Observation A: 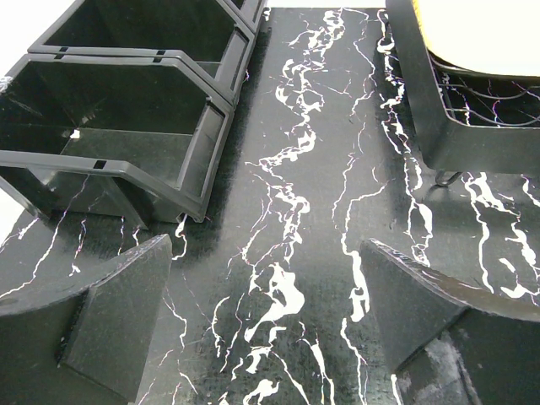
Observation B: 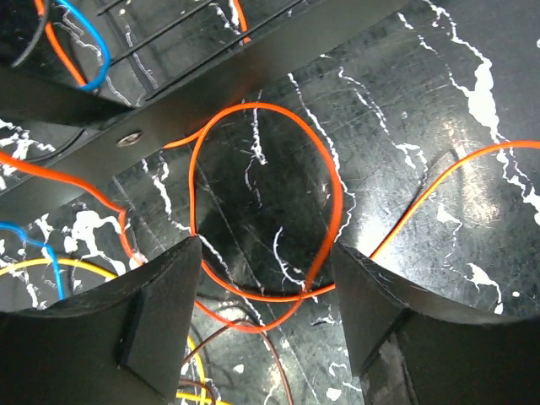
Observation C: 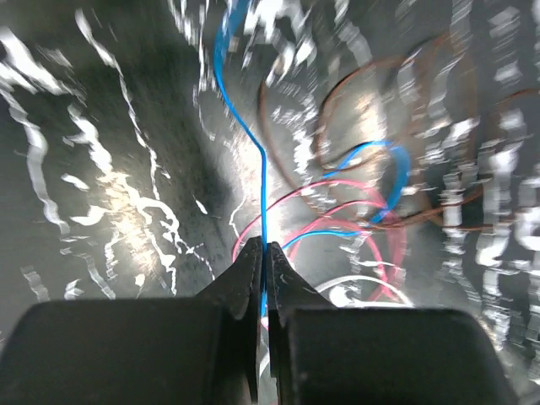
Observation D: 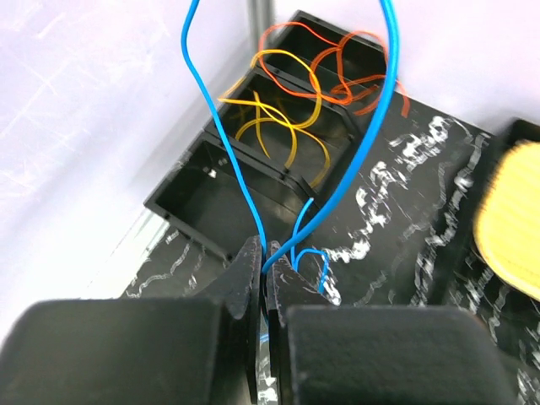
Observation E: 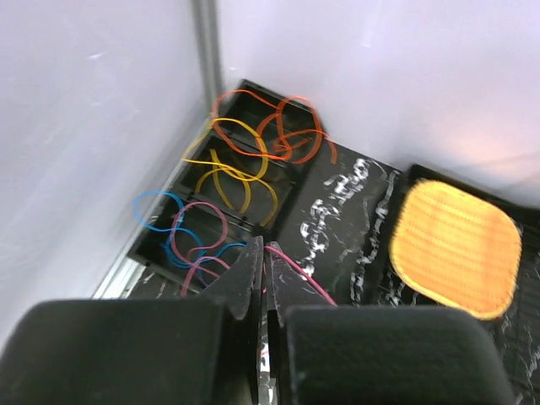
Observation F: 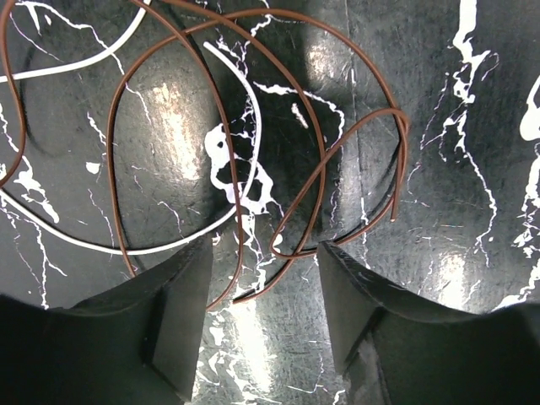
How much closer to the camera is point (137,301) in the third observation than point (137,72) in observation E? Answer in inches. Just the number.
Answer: 15.0
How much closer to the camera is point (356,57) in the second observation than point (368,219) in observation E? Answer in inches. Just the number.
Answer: 17.9
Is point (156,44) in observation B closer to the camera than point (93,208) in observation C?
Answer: yes
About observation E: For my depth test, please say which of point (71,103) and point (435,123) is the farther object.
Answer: point (435,123)
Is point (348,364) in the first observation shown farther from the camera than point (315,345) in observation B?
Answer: yes
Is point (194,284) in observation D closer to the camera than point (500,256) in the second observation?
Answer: no
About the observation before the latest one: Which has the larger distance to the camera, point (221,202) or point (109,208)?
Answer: point (221,202)
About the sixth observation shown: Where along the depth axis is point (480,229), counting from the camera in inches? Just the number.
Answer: 6.1
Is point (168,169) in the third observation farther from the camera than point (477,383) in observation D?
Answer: yes
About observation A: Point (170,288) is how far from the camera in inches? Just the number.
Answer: 9.5
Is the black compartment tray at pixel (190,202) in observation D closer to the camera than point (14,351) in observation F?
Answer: no
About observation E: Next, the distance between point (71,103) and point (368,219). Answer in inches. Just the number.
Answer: 18.9
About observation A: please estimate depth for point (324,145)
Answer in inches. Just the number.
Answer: 12.3
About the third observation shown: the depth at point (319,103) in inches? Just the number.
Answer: 7.8
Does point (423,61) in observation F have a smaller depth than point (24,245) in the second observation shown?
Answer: yes
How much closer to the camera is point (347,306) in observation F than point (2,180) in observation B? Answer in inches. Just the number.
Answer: 2.4
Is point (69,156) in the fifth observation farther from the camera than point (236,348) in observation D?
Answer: yes
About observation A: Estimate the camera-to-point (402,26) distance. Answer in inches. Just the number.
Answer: 13.4
